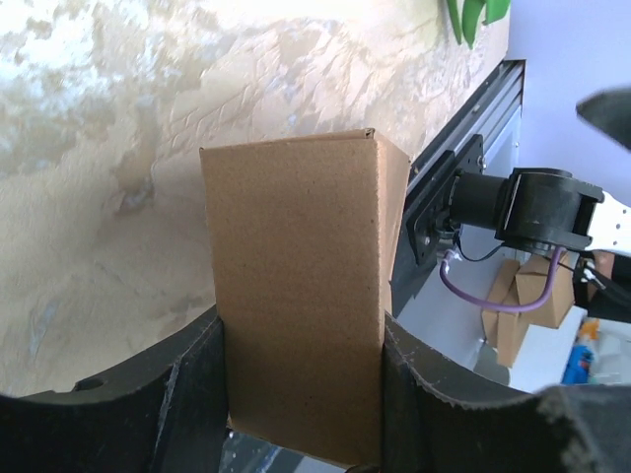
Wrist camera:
[request] Between point (74, 126) and point (180, 342), what's closest to the camera? Tell me briefly.
[reply] That's point (180, 342).
[request] Depth reading at point (592, 129)? A rough figure will do. Tell me briefly.
[reply] The depth is 609 millimeters.
[request] How much depth separates point (153, 386) from point (583, 53)? A rough figure will do. Tell me briefly.
[reply] 482 millimeters farther.
[request] Quick one: depth of point (245, 321)? A rough figure will do. Tell me briefly.
[reply] Its depth is about 111 millimeters.
[request] camera to point (231, 177) distance pls
A rough figure will do. Tell me briefly.
[reply] The camera is 103 millimeters from point (231, 177).
[request] How far are point (583, 53) and point (74, 126) from each other? A rough figure will do. Tell me briefly.
[reply] The distance is about 659 millimeters.
